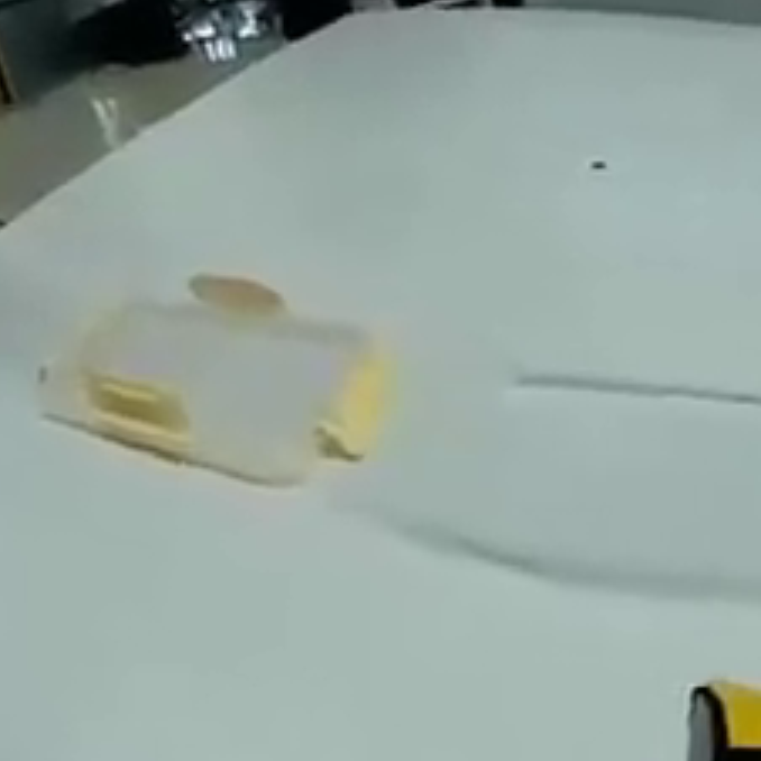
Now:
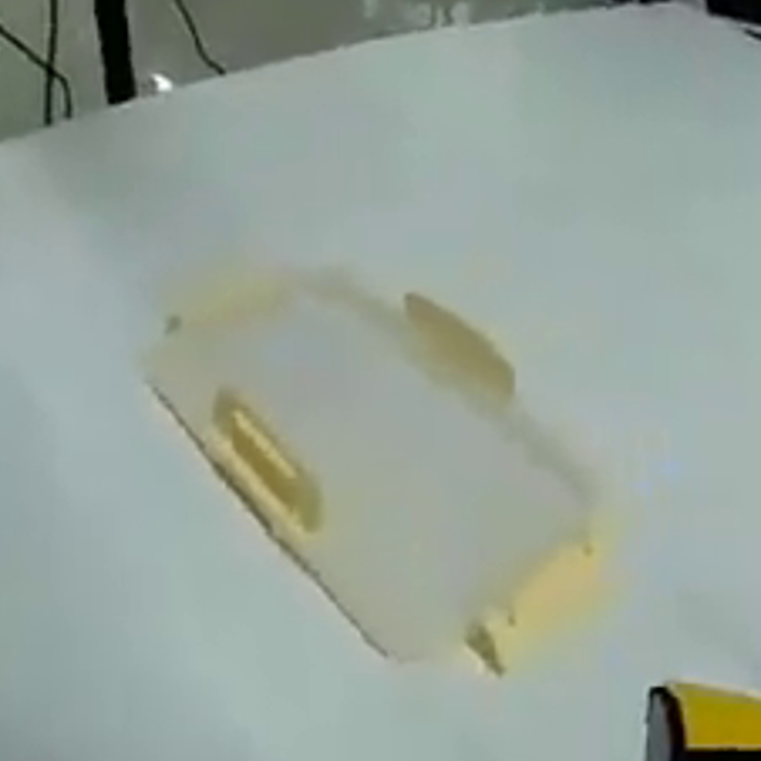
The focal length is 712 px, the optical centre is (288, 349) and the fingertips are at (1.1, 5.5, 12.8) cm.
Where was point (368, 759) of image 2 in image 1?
[287, 544]
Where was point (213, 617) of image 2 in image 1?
[142, 516]
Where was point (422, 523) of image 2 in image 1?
[258, 403]
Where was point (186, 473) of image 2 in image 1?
[86, 450]
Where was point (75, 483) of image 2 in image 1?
[13, 488]
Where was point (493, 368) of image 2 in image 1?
[264, 298]
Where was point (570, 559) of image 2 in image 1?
[363, 374]
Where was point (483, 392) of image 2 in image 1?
[265, 319]
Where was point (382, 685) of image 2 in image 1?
[272, 502]
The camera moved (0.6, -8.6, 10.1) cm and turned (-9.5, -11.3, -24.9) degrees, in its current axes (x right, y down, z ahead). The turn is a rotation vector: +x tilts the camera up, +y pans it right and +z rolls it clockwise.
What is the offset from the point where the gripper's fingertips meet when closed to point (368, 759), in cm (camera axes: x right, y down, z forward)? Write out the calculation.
Same point in image 1: (287, 544)
Lens distortion: too large to triangulate
Depth by eye ~ 18.7 cm
Right of the camera ~ 2.4 cm
Down from the camera ~ 12.3 cm
Offset = (right, down, depth) - fingertips = (2.4, 12.3, 18.7) - (1.1, 5.5, 12.8) = (1.3, 6.8, 5.9) cm
Would the fingertips close on that exact spot? no
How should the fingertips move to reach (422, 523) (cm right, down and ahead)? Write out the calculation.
Same point in image 1: (258, 403)
Lens distortion: small
Without the rotation = (258, 403) rotated by (9.5, 11.3, 24.9) degrees = (401, 301)
Disparity in y = 301 - 523 = -222 px
Pixels from centre = 301 - 349 = -48 px
Depth = (focal length * move down - pixels from centre * move ahead) / disparity = (712 * (-8.6) - (-48) * 10.1) / (-222) = (-6123.2 - (-484.8)) / (-222) = -5638.4 / (-222) = 25.4 cm
Right of the camera ~ 4.9 cm
Down from the camera ~ 6.4 cm
Offset = (right, down, depth) - fingertips = (4.9, 6.4, 25.4) - (1.1, 5.5, 12.8) = (3.8, 0.9, 12.6) cm
Would the fingertips close on that exact spot? no
